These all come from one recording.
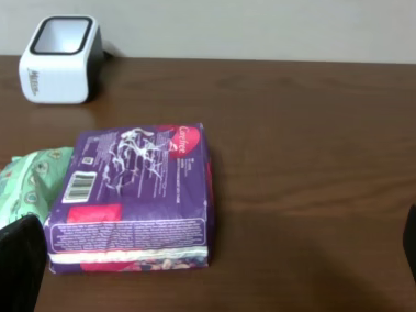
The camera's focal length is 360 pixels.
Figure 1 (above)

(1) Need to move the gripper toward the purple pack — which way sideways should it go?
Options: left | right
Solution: left
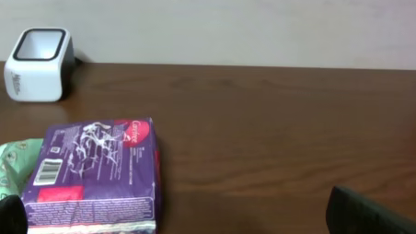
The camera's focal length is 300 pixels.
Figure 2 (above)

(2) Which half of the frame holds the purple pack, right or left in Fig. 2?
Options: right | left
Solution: left
